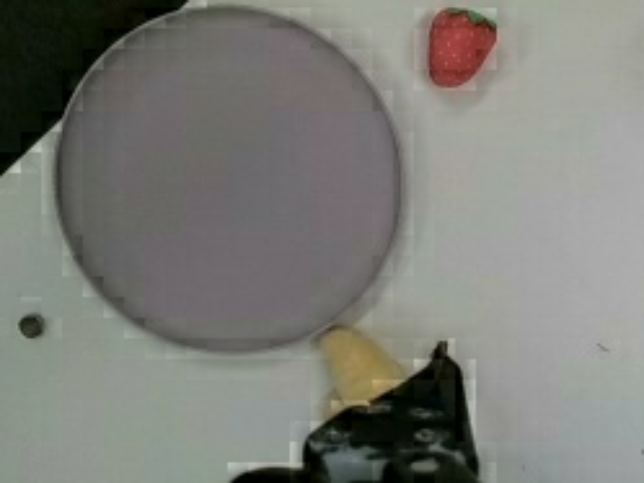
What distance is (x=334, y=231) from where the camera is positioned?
1.778 ft

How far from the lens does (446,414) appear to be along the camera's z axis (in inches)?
5.09

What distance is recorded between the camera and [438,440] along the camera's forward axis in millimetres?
120

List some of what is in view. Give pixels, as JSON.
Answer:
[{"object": "lilac plate", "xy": [228, 179]}, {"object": "strawberry", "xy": [459, 47]}]

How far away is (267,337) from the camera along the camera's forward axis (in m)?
0.548

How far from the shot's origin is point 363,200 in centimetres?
54.0

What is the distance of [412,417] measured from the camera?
0.428ft

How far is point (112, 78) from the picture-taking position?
547 millimetres

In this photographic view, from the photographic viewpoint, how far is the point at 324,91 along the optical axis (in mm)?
541

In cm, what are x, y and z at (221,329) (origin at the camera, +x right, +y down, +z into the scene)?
(-6.7, 5.9, 54.8)
